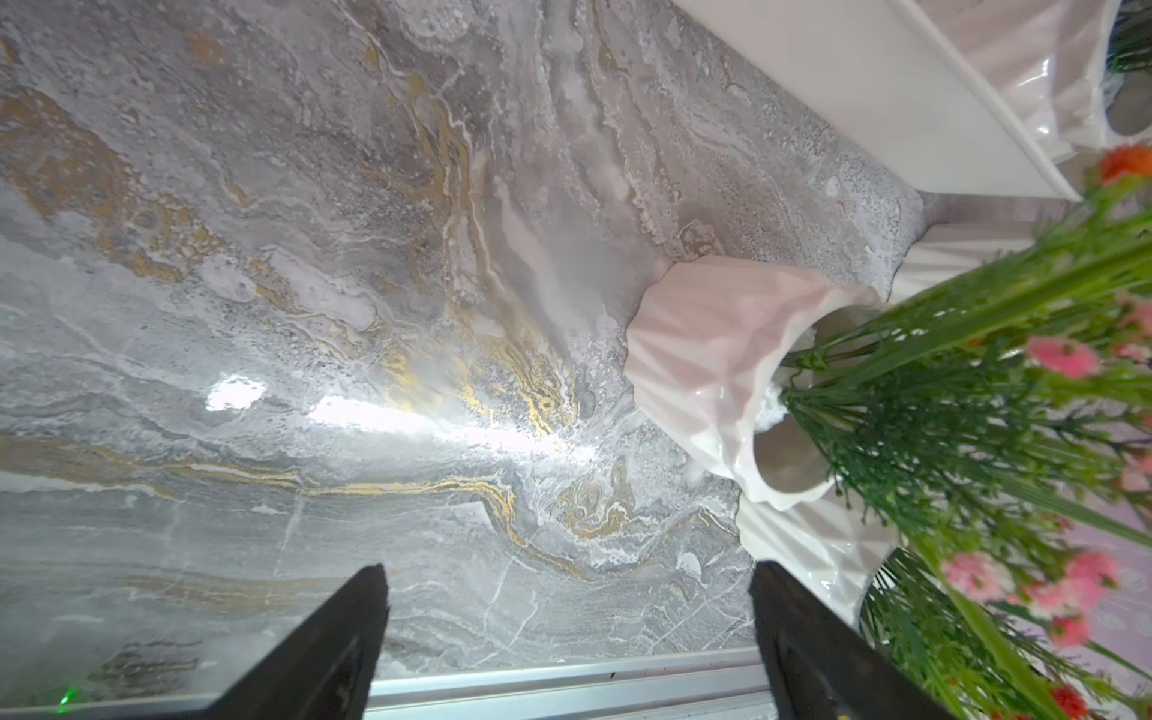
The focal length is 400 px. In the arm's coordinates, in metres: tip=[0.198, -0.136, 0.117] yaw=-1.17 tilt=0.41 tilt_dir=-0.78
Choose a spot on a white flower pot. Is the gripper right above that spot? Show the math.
White flower pot: pixel (726, 313)
Where the gripper would land: (486, 401)
Error right in the image ≈ 0.083 m
Error up in the image ≈ 0.043 m
Image right, in the arm's axes = (cos(yaw), sin(yaw)) = (cos(-1.17), sin(-1.17)) = (0.390, -0.921)
Image up, in the arm's axes = (-sin(yaw), cos(yaw)) = (0.921, 0.390)
Move = error right × image right + error up × image up = 0.083 × (0.390, -0.921) + 0.043 × (0.921, 0.390) = (0.072, -0.060) m
New position = tip + move = (0.198, -0.136) + (0.072, -0.060) = (0.270, -0.196) m
Distance to move = √(0.072² + (-0.060)²) = 0.094 m
Lined up (within 0.02 m)? 0.094 ≥ 0.02, so no
